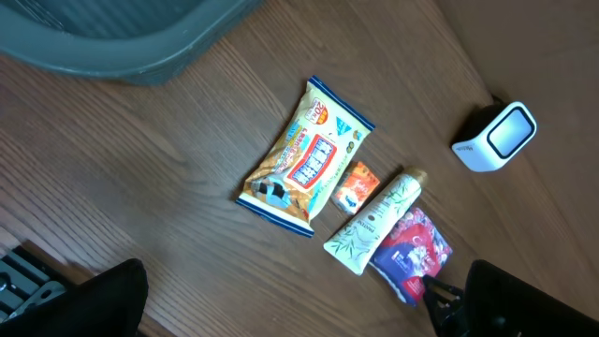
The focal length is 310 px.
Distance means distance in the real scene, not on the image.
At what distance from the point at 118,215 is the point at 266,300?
24.7cm

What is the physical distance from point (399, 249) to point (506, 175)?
37.3cm

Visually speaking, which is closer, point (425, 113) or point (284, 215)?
point (284, 215)

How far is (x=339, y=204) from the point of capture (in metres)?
0.50

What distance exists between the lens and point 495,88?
0.63 meters

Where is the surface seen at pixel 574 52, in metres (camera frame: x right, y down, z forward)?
(0.443, -0.189, 0.488)

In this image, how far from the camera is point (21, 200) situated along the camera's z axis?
356 mm

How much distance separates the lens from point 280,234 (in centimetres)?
47.8

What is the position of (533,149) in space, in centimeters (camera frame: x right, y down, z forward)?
(52.1, -4.5, 67.2)

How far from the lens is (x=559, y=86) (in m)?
0.54

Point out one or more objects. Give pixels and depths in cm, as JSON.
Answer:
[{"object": "scanner", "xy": [495, 139], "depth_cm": 55.4}]

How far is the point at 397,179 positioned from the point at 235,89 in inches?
12.14

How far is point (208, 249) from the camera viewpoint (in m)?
0.44

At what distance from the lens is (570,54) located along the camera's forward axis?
1.621ft

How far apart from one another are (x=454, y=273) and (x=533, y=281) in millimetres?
264

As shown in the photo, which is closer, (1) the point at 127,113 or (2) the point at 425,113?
(1) the point at 127,113

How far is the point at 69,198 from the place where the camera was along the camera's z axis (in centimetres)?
37.4

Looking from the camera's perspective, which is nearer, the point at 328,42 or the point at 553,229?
the point at 328,42
